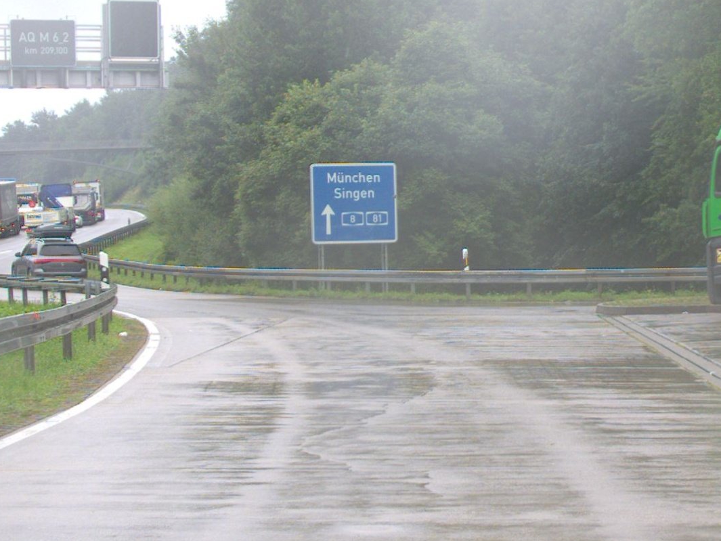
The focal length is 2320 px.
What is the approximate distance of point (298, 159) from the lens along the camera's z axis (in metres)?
72.4

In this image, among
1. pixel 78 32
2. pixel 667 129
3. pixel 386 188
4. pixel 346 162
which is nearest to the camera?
pixel 78 32

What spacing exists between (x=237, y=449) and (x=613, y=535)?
559cm

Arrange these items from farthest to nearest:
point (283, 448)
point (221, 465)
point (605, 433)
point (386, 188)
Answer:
point (386, 188)
point (605, 433)
point (283, 448)
point (221, 465)

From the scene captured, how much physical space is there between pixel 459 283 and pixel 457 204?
2419 mm

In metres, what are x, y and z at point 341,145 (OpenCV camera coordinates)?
(-0.59, -3.84, 71.41)

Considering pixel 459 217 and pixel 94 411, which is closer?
pixel 94 411

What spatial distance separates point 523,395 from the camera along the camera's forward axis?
22261mm

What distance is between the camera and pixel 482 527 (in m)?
12.1

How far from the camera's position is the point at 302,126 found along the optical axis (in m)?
73.5

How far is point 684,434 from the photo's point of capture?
58.6 feet

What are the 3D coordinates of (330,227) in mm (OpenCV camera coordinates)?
(-856, -1205, 66151)

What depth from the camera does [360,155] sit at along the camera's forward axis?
71.3m

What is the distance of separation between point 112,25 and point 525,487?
50147 millimetres

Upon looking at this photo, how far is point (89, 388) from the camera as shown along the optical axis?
2329cm

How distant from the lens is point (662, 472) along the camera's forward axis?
15.2m

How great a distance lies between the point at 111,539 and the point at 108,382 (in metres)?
12.9

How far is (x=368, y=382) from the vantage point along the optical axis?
24519 mm

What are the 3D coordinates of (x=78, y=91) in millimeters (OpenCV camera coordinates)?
(-7644, -4811, 63106)

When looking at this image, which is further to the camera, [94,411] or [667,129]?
[667,129]

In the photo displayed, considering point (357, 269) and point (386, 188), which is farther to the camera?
point (357, 269)

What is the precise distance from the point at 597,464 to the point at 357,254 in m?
57.5

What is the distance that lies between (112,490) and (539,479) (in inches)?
105
